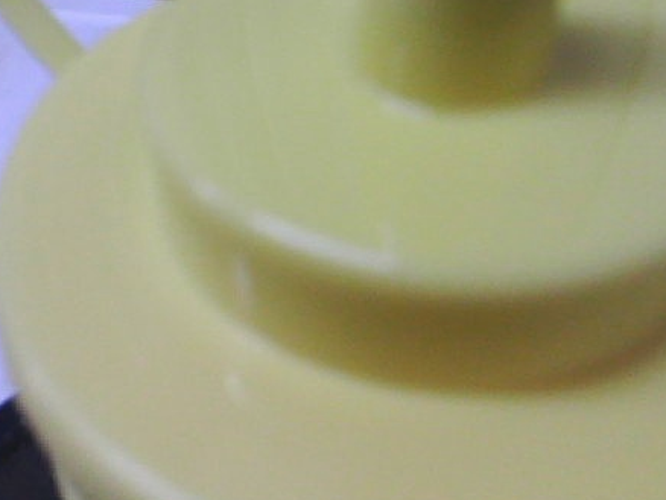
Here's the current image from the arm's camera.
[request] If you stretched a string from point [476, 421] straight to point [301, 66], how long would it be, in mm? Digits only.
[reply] 22
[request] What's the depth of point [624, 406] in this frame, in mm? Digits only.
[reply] 40
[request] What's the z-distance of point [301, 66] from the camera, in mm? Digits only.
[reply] 43
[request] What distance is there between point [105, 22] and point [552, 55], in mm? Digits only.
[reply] 334
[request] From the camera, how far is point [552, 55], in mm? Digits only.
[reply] 43
